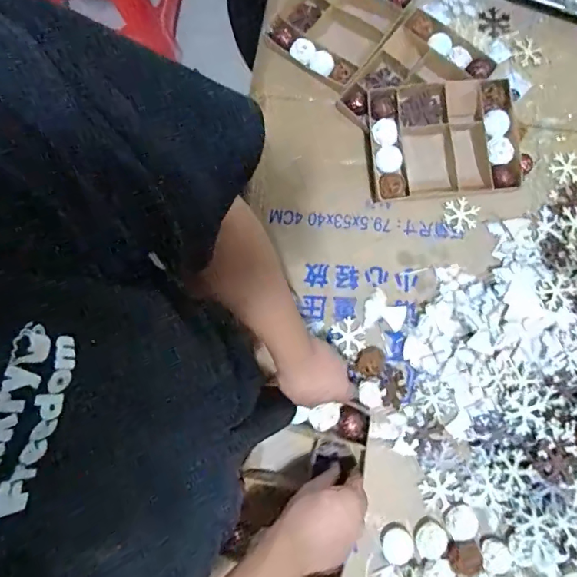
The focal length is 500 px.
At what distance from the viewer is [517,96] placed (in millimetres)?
720

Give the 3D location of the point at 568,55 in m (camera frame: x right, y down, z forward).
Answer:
(0.453, -0.375, 0.722)

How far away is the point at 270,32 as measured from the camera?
2.470 ft

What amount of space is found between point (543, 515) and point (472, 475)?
0.09 meters

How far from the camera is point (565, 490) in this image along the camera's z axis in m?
0.64

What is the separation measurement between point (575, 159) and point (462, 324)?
316mm

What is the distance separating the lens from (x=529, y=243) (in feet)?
2.31

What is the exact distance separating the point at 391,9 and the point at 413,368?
0.55 m

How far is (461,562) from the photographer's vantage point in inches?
26.28

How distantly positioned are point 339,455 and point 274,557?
0.590 feet

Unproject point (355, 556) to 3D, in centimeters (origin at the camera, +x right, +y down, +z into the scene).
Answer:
(9.4, 34.8, 70.6)

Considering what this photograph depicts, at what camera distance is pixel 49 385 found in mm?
219

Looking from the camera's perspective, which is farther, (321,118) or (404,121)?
(321,118)

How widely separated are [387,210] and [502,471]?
390 mm

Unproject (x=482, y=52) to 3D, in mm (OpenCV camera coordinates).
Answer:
(305, -369, 714)

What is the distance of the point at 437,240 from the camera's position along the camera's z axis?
2.419 ft

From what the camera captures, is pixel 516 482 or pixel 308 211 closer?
pixel 516 482

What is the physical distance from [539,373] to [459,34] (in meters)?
0.53

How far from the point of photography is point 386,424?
71.7cm

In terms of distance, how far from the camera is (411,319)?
72.8 centimetres
